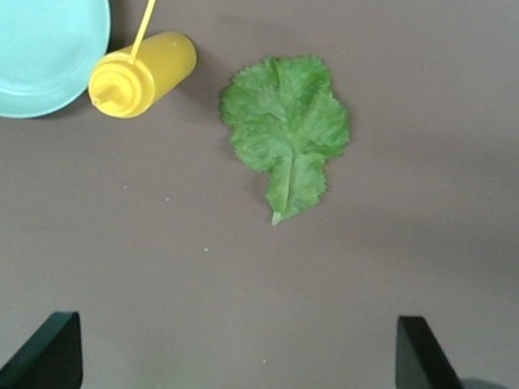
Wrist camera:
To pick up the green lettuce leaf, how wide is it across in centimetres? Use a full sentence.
The breadth of the green lettuce leaf is about 11.0 cm.
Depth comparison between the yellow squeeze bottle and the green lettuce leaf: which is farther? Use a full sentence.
As for the yellow squeeze bottle and the green lettuce leaf, the farther away is the green lettuce leaf.
